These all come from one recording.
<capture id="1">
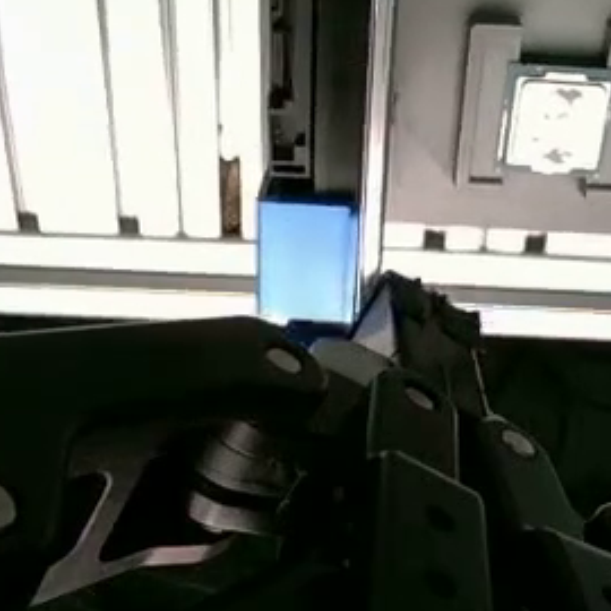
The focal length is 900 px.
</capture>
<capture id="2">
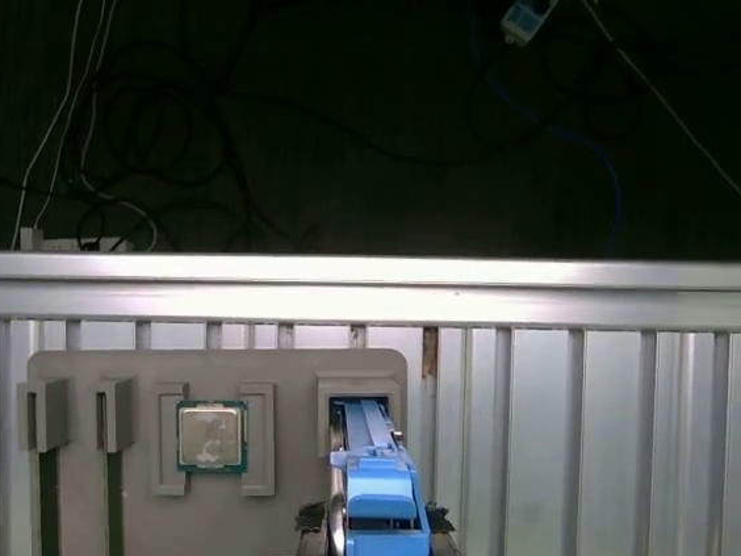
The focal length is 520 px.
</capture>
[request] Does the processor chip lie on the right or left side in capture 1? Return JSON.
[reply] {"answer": "right"}
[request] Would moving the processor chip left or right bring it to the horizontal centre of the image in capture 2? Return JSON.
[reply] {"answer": "right"}
